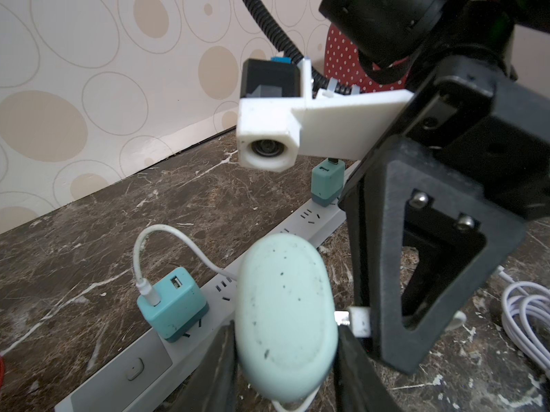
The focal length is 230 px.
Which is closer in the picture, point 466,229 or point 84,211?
point 466,229

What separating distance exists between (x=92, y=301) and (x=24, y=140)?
0.297 metres

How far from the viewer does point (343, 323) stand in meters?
0.099

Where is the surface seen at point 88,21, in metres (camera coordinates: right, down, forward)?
(-0.291, -0.270, 0.372)

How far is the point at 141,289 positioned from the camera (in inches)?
6.43

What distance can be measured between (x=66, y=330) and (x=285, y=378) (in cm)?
29.0

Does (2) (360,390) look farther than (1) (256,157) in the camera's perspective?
No

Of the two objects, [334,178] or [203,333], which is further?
[334,178]

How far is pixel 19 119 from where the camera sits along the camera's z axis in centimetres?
36.9

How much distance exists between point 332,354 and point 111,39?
53.4 centimetres

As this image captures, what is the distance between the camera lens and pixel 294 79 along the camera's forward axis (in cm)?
12.0

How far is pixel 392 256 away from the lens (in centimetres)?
9.6

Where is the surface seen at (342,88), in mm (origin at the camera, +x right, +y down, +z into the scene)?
(39, -63, 130)

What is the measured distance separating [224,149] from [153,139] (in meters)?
0.161

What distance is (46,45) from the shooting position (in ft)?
1.166

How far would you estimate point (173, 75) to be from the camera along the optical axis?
0.485 m

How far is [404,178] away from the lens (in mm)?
98
